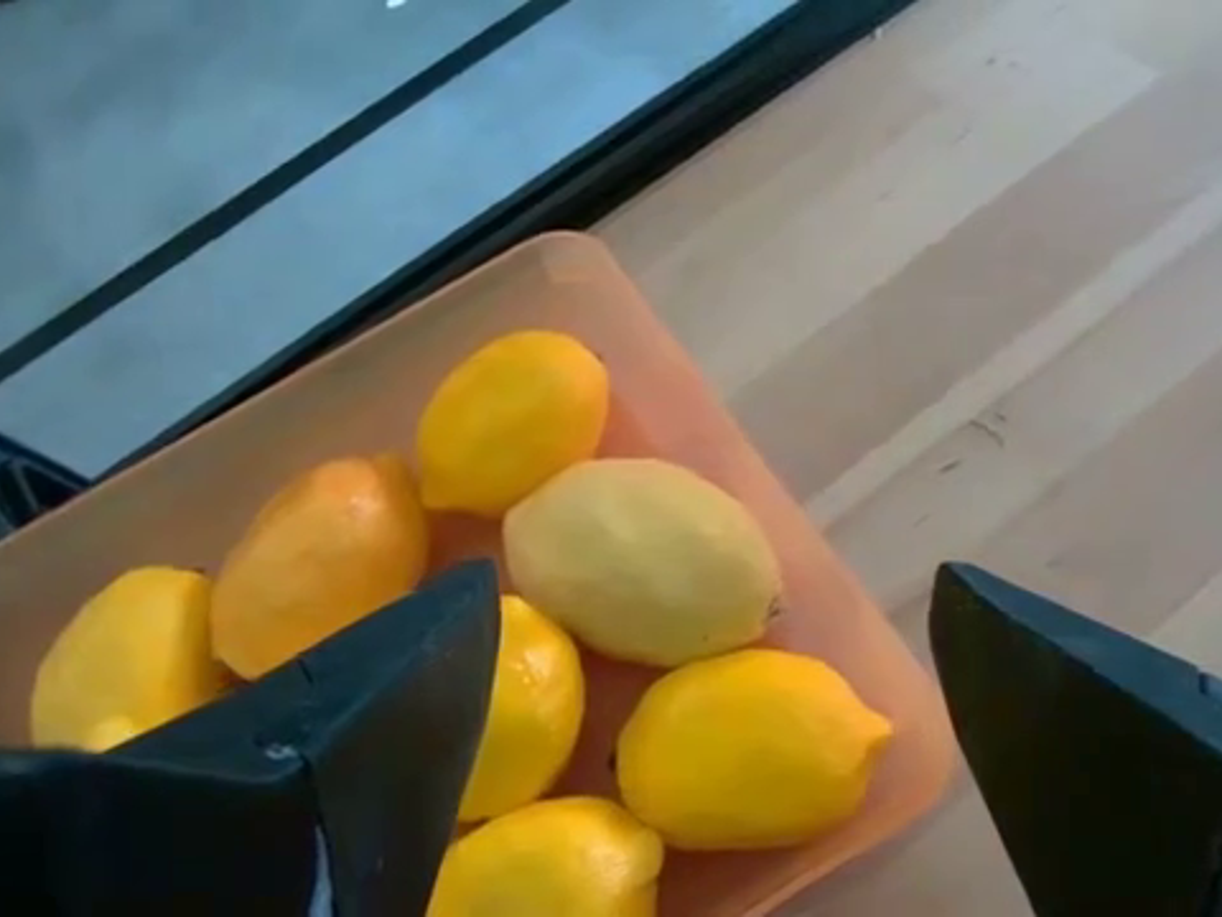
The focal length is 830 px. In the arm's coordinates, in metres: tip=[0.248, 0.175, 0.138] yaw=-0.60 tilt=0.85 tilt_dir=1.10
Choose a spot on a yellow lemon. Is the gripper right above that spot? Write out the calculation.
Yellow lemon: pixel (533, 722)
Going straight down, the gripper lands at: (736, 745)
Offset right in the picture: about -0.049 m
Offset up in the picture: about 0.006 m
Picture right, in the arm's axes = (cos(yaw), sin(yaw)) = (cos(-0.60), sin(-0.60)) = (0.825, -0.565)
Picture up, in the arm's axes = (-sin(yaw), cos(yaw)) = (0.565, 0.825)
Move = offset right * picture right + offset up * picture up = -0.049 * (0.825, -0.565) + 0.006 * (0.565, 0.825) = (-0.037, 0.033) m
Goal = tip + move = (0.248, 0.175) + (-0.037, 0.033) = (0.211, 0.208) m
Length of the move = sqrt((-0.037)^2 + 0.033^2) = 0.050 m
Lined up (within 0.02 m)? 0.050 >= 0.02, so no
